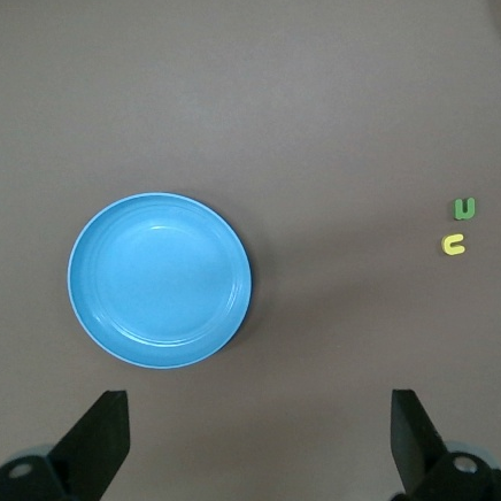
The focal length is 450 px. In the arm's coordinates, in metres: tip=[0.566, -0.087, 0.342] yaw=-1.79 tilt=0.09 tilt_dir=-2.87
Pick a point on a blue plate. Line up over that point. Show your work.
Blue plate: pixel (160, 276)
Where the gripper would land: (266, 233)
Error right in the image ≈ -0.121 m
Error up in the image ≈ -0.044 m
Image right, in the arm's axes = (cos(yaw), sin(yaw)) = (cos(-1.79), sin(-1.79)) = (-0.217, -0.976)
Image up, in the arm's axes = (-sin(yaw), cos(yaw)) = (0.976, -0.217)
Move = error right × image right + error up × image up = -0.121 × (-0.217, -0.976) + (-0.044) × (0.976, -0.217) = (-0.017, 0.128) m
New position = tip + move = (0.566, -0.087) + (-0.017, 0.128) = (0.549, 0.041) m
Distance to move = √((-0.017)² + 0.128²) = 0.129 m
Lined up already (within 0.02 m)? 0.129 ≥ 0.02, so no
